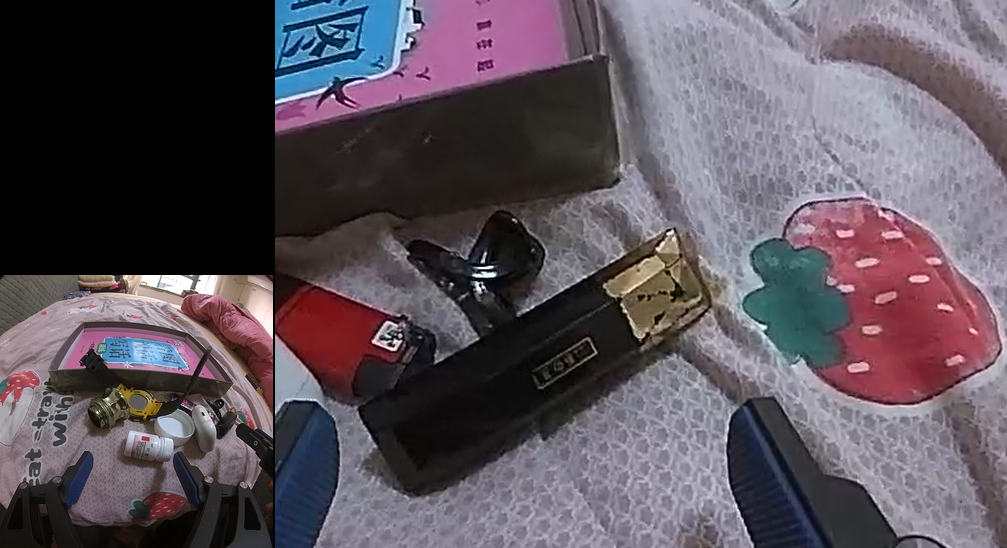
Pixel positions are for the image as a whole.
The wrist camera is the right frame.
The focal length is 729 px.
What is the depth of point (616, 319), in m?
0.163
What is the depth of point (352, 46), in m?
0.263
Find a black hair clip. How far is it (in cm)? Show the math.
Pixel: (486, 266)
Endpoints: (446, 294), (521, 223)
Apparent size = √((521 - 446)² + (294 - 223)²) = 103 px
True size ≈ 2.7 cm
Distance from the camera = focal length × true size / apparent size = 729 × 2.7 / 103 = 19.1 cm
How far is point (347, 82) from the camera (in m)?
0.247
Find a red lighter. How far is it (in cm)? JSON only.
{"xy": [319, 318], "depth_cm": 18.8}
